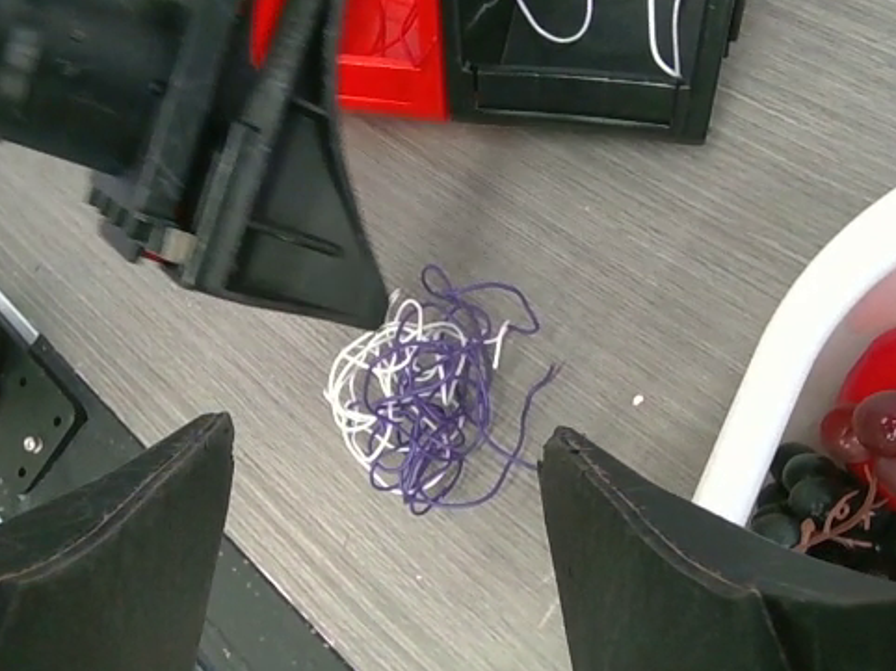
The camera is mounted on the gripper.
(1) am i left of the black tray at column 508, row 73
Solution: Yes
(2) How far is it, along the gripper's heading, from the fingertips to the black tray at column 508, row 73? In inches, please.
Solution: 8.9 inches
